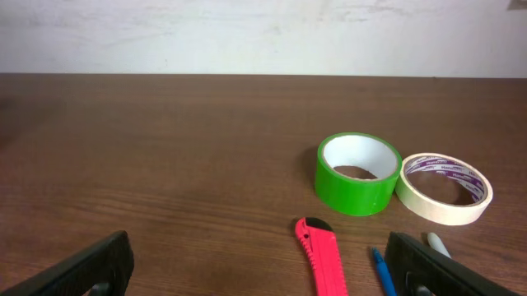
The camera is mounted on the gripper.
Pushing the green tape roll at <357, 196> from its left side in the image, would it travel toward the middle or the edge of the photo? The edge
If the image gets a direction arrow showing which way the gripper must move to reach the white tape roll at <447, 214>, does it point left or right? Right
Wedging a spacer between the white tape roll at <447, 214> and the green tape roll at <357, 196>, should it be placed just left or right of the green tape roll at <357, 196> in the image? Right
